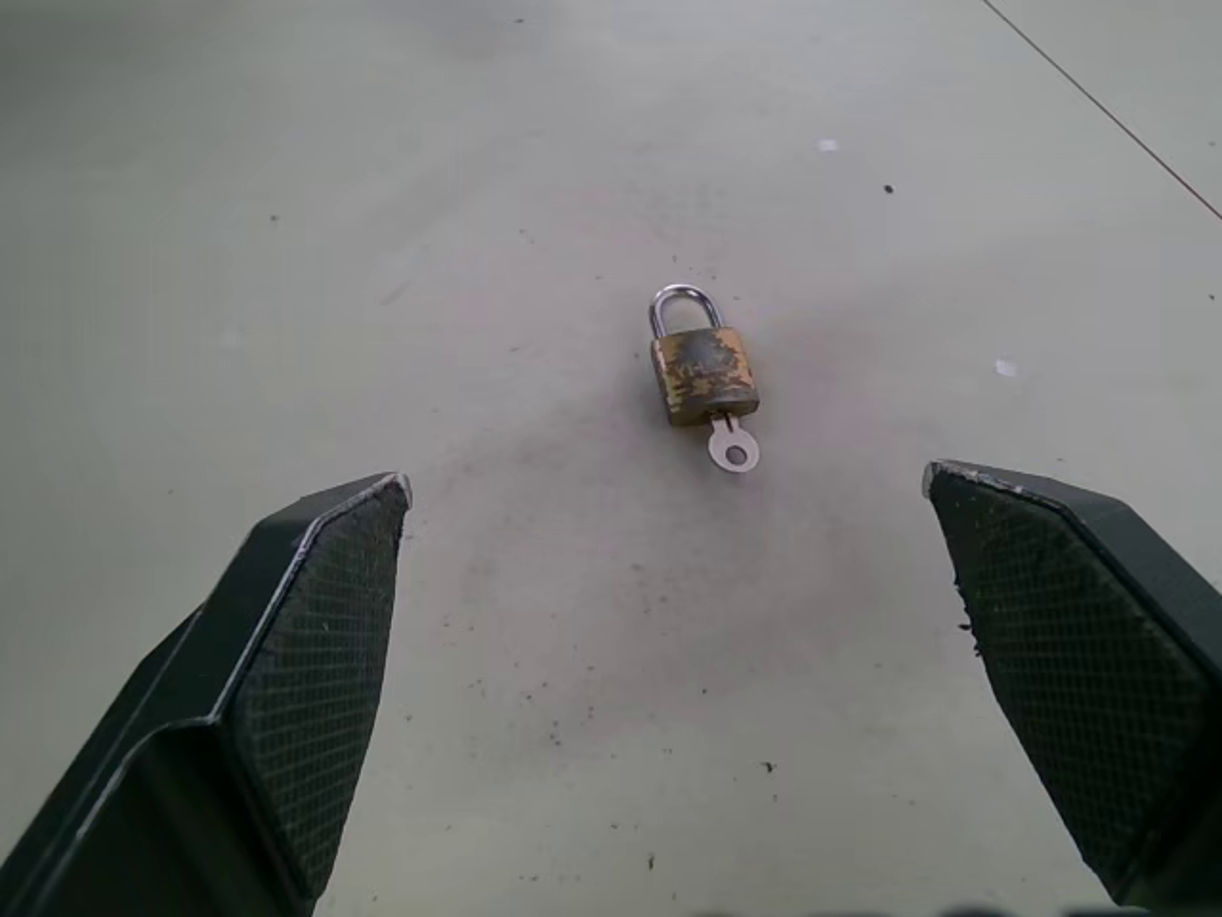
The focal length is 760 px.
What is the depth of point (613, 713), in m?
0.161
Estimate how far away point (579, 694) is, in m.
0.163
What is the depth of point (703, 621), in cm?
17.1
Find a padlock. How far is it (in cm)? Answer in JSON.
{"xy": [703, 369], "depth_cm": 19.6}
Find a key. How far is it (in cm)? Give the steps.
Location: (734, 442)
Opposite edges: (709, 445), (757, 445)
Size in the image = 757 - 709 = 48 px
Real size: about 1.2 cm
Distance from the camera = focal length * real size / size in the image = 760 * 1.2 / 48 = 19.0 cm
